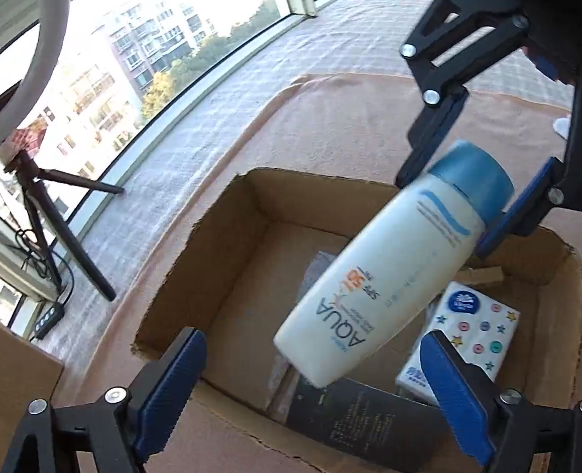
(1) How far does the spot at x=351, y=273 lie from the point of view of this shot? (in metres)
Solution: 0.123
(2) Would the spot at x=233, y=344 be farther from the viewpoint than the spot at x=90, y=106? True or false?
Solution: false
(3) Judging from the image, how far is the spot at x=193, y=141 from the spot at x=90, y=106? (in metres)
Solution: 0.196
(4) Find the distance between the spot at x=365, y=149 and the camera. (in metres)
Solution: 0.316
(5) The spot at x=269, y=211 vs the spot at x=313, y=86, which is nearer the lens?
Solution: spot at x=269, y=211
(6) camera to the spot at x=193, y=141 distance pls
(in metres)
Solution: 0.442
